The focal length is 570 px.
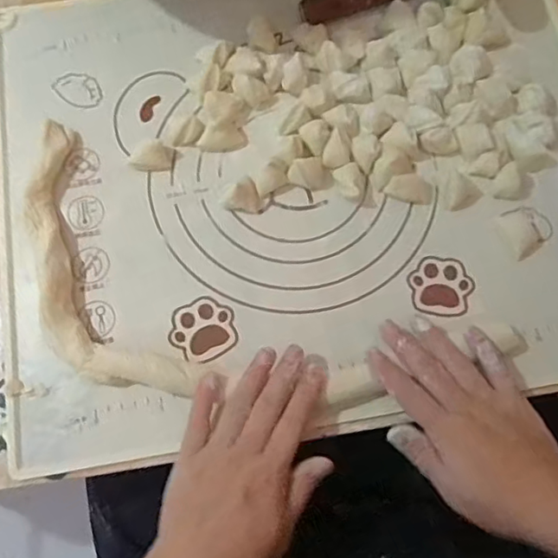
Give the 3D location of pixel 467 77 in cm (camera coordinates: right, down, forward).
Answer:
(15.6, -16.7, 47.2)

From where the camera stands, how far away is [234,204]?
0.444 metres

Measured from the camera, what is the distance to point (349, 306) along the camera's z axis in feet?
1.437

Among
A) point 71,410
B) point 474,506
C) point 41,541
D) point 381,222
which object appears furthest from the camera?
point 41,541

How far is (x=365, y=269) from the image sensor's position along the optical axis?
1.459 feet

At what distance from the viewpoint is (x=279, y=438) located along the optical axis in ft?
1.233

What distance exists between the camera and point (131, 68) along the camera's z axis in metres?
0.496

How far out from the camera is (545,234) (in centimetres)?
45.4

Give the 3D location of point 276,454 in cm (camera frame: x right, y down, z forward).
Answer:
(-0.2, 11.4, 37.1)

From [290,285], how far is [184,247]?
0.292 ft

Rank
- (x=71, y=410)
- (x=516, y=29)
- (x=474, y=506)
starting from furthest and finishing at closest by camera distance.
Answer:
1. (x=516, y=29)
2. (x=71, y=410)
3. (x=474, y=506)

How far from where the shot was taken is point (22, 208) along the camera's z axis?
1.466 feet

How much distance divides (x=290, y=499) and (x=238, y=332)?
0.125 meters

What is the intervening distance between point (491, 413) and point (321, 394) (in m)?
0.115

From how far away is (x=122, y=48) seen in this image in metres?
0.501

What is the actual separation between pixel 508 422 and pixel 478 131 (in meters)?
0.234

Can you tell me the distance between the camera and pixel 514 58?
0.495 m

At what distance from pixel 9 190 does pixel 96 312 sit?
12.6 cm

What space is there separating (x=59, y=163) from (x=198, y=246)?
130 millimetres

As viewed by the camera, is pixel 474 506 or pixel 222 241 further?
pixel 222 241

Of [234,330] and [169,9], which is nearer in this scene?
[234,330]

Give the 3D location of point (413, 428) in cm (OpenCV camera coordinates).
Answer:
(9.3, 10.3, 39.1)

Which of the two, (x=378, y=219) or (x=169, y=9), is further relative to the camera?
(x=169, y=9)
